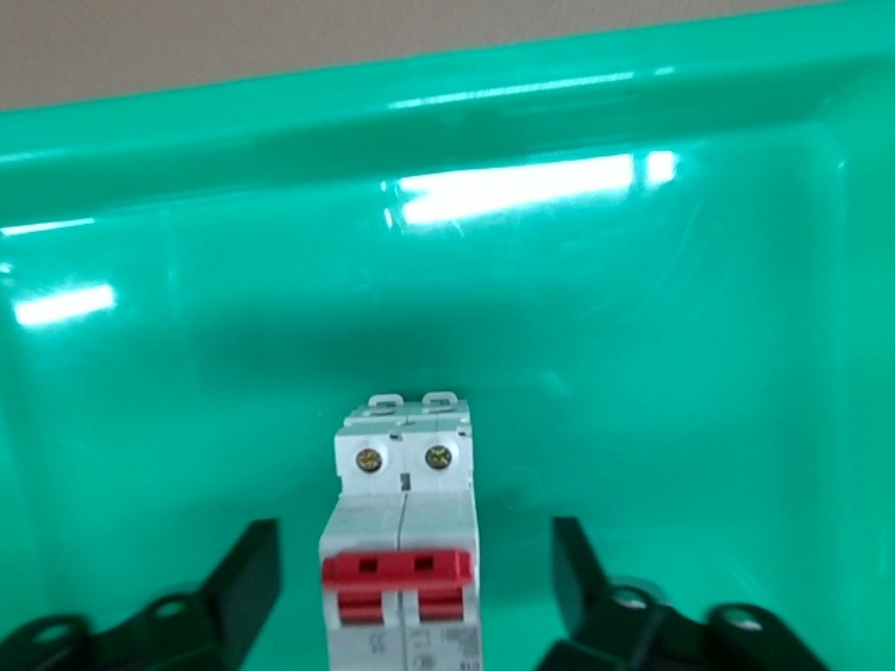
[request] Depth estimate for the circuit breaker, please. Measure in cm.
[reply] 12.3 cm
